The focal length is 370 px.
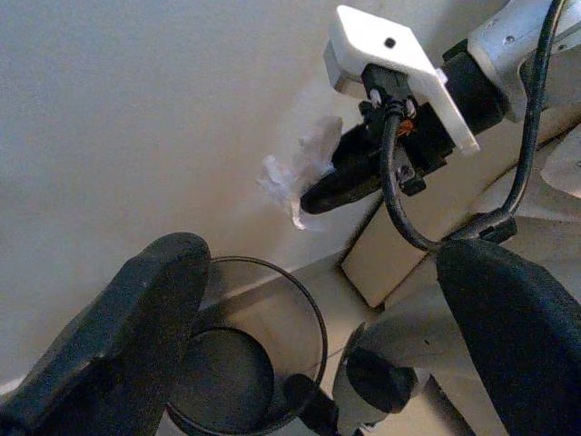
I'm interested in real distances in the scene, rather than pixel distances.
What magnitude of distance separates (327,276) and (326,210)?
0.71 metres

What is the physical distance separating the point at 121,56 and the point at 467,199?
494 millimetres

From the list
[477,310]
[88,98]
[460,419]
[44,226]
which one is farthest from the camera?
[460,419]

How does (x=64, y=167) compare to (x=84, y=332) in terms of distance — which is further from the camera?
(x=64, y=167)

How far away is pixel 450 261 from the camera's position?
0.10 meters

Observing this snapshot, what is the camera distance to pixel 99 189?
1.212 feet

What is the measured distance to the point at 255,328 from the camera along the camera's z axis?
801mm

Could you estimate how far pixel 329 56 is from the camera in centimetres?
18.7

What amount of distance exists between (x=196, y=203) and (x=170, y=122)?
0.442ft

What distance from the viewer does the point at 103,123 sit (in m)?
0.32

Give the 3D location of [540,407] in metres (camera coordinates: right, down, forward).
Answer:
(0.044, 0.034, 0.066)

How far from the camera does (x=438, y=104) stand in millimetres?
179

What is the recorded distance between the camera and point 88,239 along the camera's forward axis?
41.3 centimetres

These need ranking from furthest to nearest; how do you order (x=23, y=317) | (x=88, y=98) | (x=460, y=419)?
(x=460, y=419), (x=23, y=317), (x=88, y=98)

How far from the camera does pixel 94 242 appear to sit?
423 millimetres

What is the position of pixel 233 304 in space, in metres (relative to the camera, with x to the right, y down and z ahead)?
(-0.130, 0.189, 0.800)

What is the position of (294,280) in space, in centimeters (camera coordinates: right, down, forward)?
(0.1, 10.6, 62.8)

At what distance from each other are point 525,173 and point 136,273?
188 mm

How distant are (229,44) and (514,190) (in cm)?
25.8

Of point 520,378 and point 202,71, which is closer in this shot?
point 520,378

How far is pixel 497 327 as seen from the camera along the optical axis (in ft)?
0.26

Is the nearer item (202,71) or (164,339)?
(164,339)

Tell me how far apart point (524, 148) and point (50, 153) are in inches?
13.65
